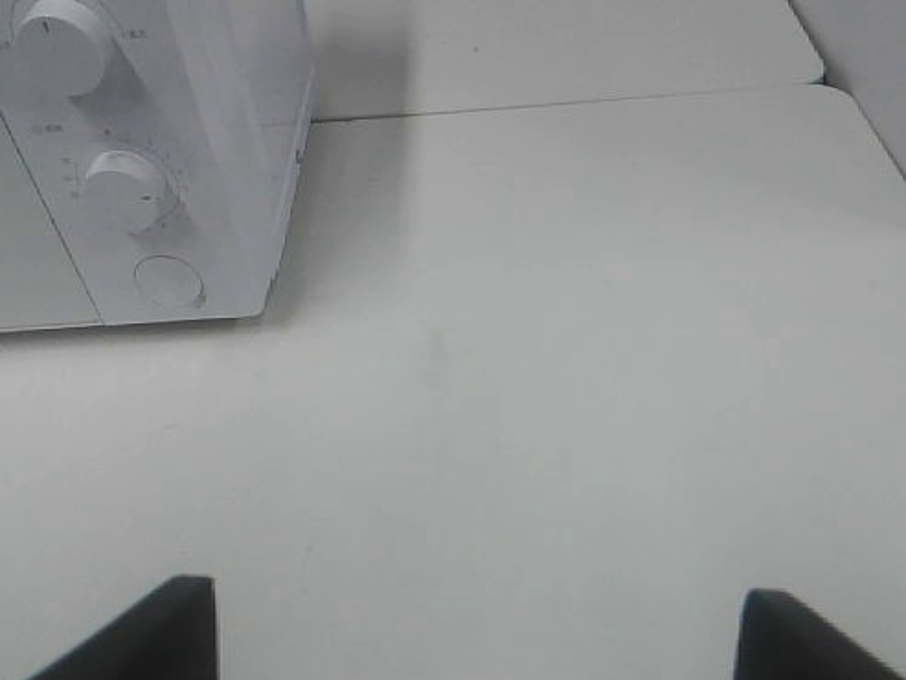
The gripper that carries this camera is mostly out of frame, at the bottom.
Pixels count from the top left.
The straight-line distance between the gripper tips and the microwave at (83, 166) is forty-two centimetres.
